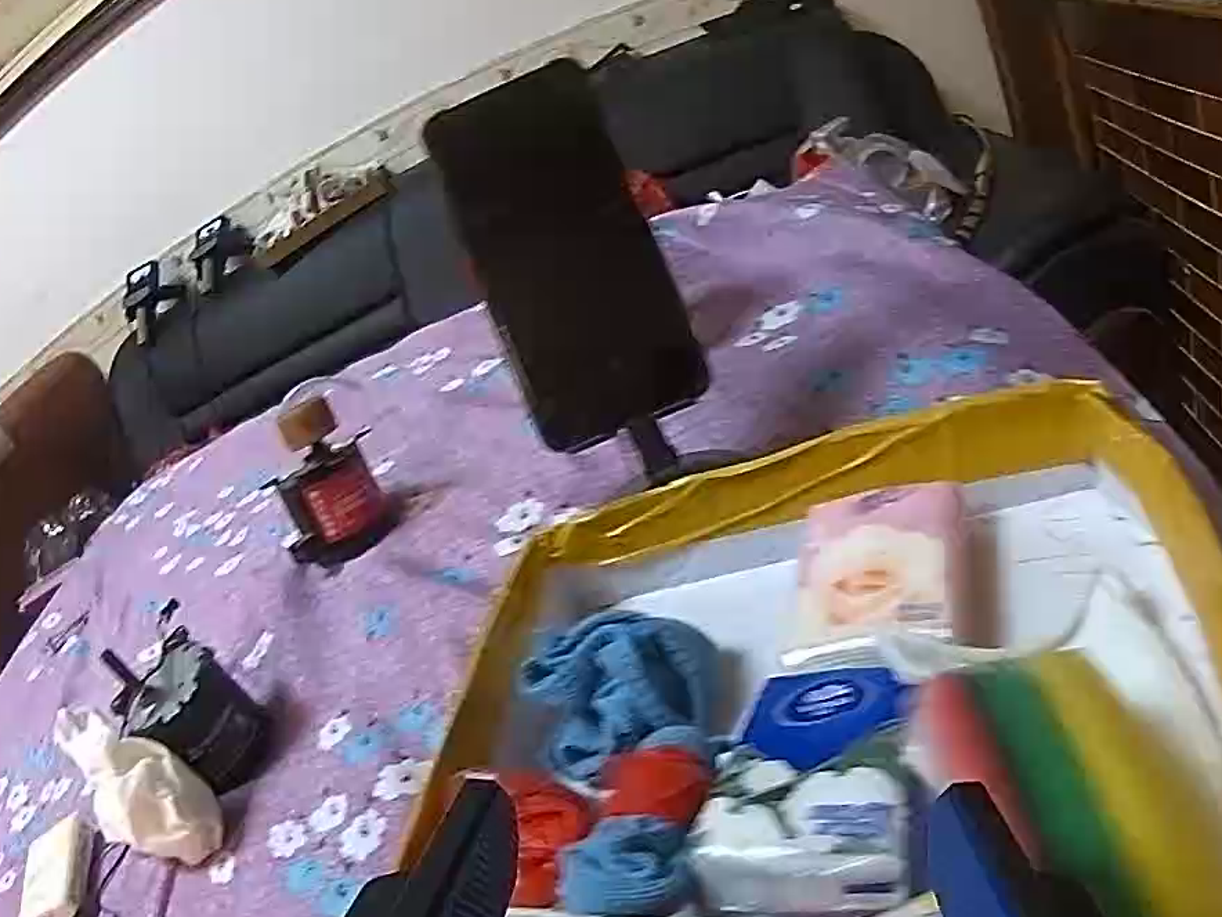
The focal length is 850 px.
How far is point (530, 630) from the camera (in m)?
0.313
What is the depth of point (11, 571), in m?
1.318
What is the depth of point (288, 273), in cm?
148.6
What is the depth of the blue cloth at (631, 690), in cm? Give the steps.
True size ≈ 5.2 cm
Endpoints: (552, 705), (712, 675)
Size in the image = √((712 − 552)² + (705 − 675)²) = 163 px
Distance from the camera = focal length × true size / size in the image = 850 × 5.2 / 163 = 27.1 cm
